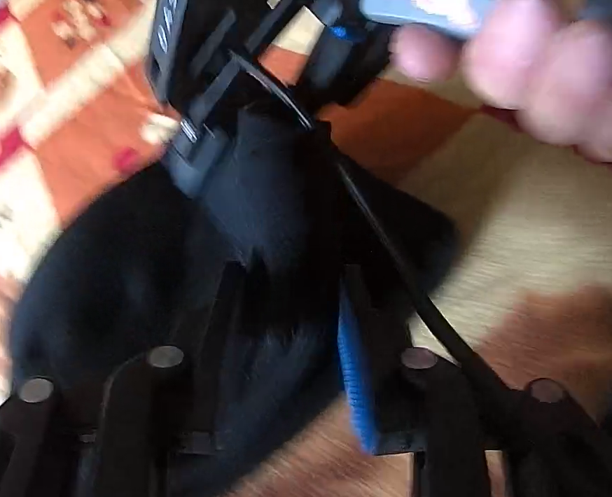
Measured in 3D, the distance from point [212, 390] to point [532, 180] is fifteen centimetres.
A string stretched from point [343, 407] to point [54, 176] would measure thirty-six centimetres.
Between point [343, 407] and point [428, 64], the greater distance from the camera belongs to point [343, 407].
Point [326, 78] lies at roughly seventeen centimetres from the camera.
From the lens, point [54, 176] is about thirty-six centimetres away.
Between point [532, 180] and point [379, 18], the object deeper in the scene is point [532, 180].
Between point [428, 64] and point [379, 18], the distance is two centimetres.
